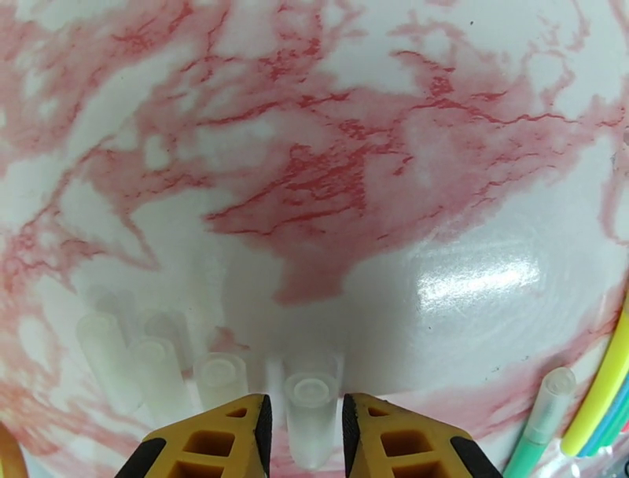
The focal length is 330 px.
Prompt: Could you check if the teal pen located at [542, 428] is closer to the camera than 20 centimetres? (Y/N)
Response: Y

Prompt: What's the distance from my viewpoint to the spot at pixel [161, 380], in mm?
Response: 100 millimetres

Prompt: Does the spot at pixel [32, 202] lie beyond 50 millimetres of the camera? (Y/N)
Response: Y

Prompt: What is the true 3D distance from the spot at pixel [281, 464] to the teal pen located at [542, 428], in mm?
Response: 111 millimetres

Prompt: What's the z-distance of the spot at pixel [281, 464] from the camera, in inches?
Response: 4.6 inches

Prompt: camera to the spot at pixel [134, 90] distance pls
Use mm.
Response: 63 millimetres

